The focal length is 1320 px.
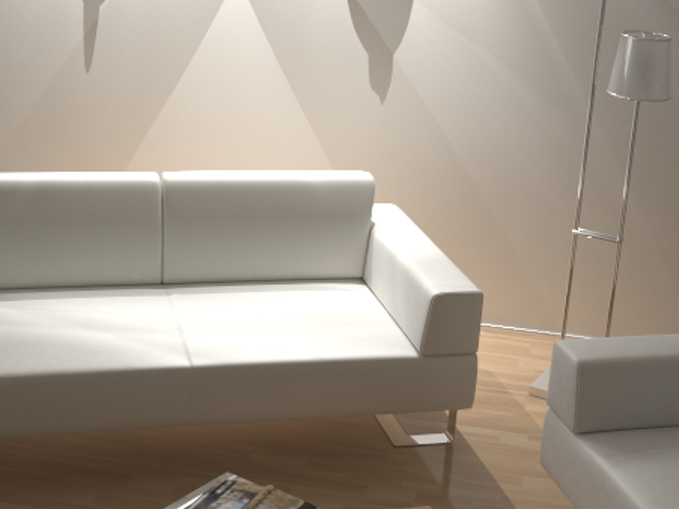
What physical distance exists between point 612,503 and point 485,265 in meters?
1.90

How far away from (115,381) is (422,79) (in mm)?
1849

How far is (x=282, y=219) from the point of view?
4.41 meters

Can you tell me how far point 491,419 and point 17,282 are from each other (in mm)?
1626

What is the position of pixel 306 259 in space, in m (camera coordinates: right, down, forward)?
(-0.11, 0.02, 4.46)

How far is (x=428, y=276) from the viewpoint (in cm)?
407

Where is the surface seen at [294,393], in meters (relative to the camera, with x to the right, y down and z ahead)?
(-0.13, 0.41, 3.92)

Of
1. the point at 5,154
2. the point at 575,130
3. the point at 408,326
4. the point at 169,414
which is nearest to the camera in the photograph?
the point at 169,414

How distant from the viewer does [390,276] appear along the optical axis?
4.27m

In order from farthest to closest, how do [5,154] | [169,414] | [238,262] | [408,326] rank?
[5,154], [238,262], [408,326], [169,414]

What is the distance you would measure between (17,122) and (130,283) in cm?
133

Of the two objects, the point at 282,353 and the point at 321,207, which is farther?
the point at 321,207

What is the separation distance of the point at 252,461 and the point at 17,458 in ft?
2.31

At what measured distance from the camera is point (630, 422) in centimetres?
361

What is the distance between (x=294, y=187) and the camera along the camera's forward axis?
4430mm

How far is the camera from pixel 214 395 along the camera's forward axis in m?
3.86

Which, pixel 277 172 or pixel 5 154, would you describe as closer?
pixel 277 172

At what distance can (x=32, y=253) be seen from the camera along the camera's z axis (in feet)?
13.8

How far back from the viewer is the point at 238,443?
421 cm

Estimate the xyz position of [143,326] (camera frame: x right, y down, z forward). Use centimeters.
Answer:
(-59, 21, 401)

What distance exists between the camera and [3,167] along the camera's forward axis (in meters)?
5.39

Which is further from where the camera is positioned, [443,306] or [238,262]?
[238,262]

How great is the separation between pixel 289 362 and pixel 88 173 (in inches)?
37.9
